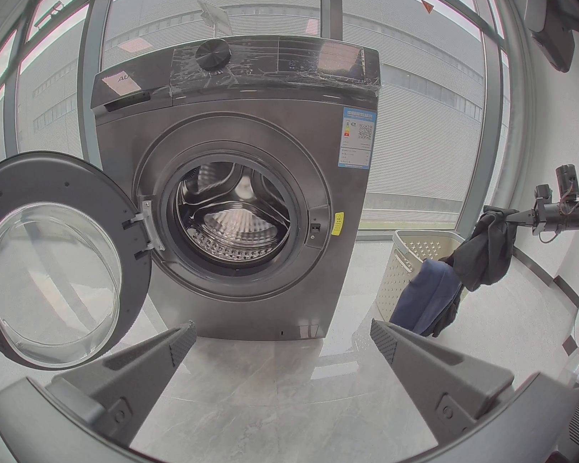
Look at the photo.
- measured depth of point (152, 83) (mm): 221
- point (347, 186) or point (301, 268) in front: point (347, 186)
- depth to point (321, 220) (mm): 396
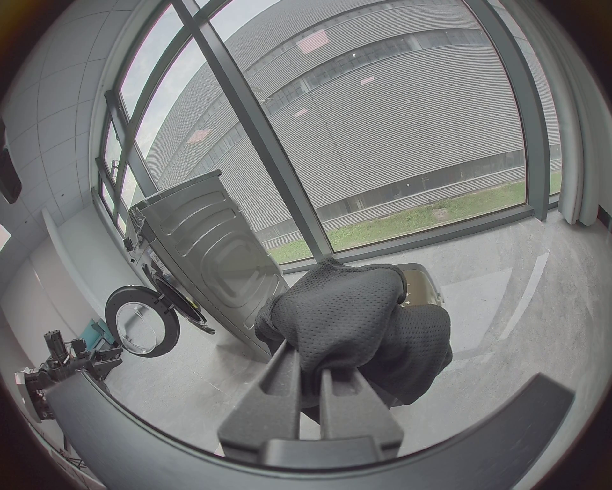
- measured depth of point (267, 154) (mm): 766
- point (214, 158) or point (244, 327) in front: point (244, 327)
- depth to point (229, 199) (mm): 654
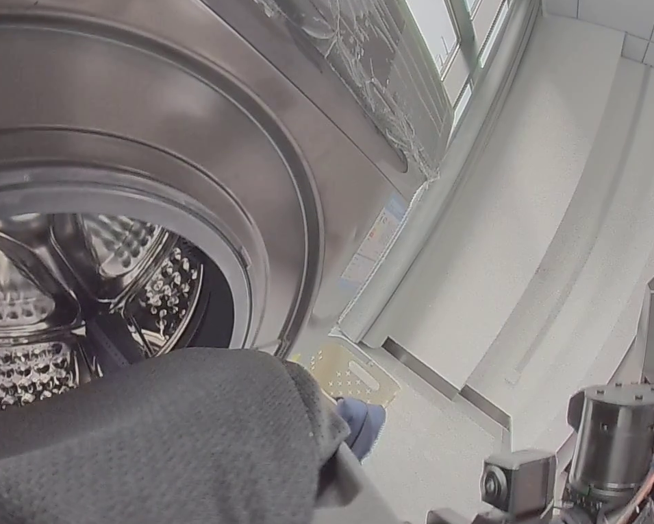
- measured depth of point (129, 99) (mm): 136
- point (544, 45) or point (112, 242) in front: point (112, 242)
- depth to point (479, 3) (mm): 1872
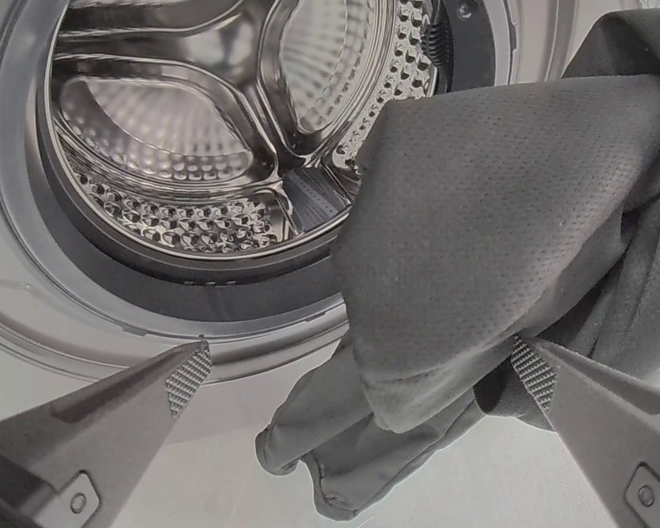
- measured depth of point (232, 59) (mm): 338
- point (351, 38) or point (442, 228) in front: point (442, 228)
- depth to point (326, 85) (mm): 446
